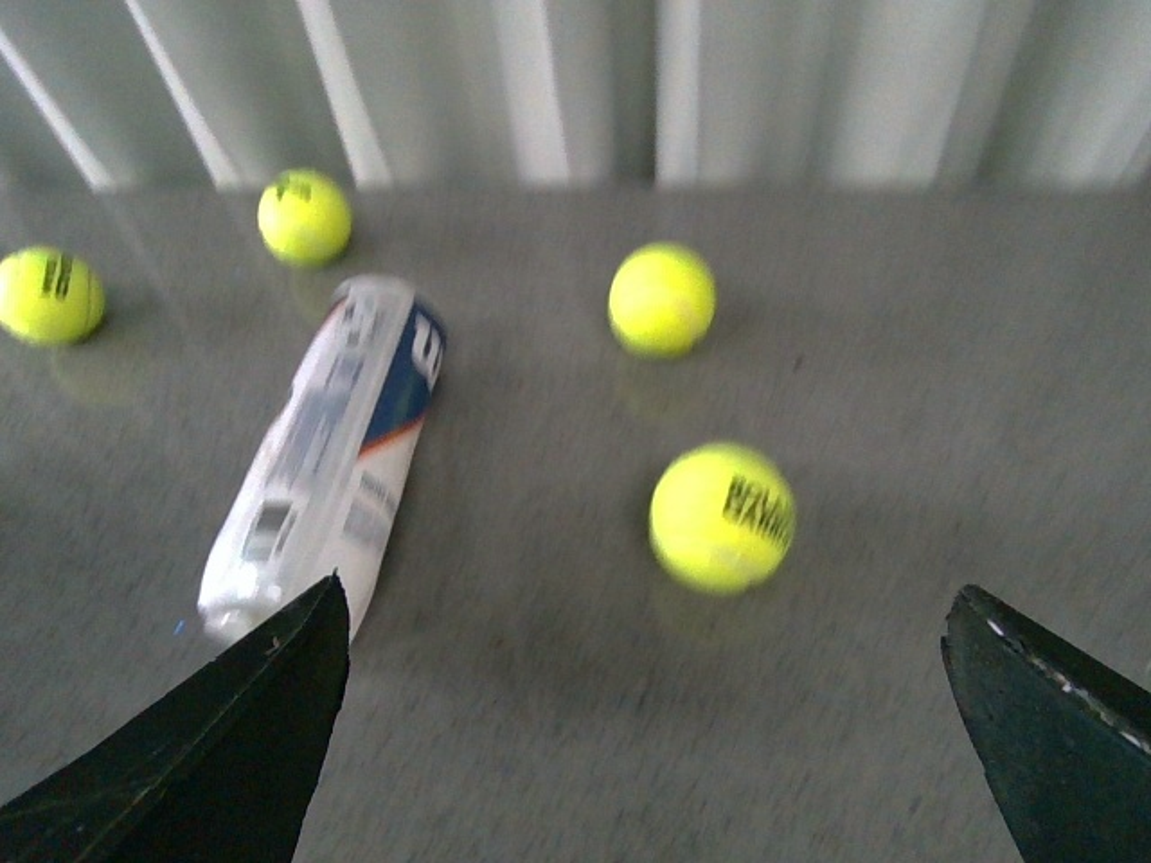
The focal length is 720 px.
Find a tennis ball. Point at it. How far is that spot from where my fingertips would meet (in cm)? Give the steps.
Where the fingertips would meet: at (632, 601), depth: about 10.0 cm
Tennis ball: at (722, 502), depth: about 32.3 cm
Ahead = object depth - fingertip depth = 32.3 - 10.0 = 22.3 cm
Right of the fingertips: about 5.8 cm
Down from the fingertips: about 0.6 cm
Distance = sqrt(ahead^2 + right^2 + down^2) = sqrt(22.3^2 + 5.8^2 + 0.6^2) = 23.0 cm
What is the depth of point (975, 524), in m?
0.372
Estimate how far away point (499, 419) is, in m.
0.448
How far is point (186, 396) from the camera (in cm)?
49.4
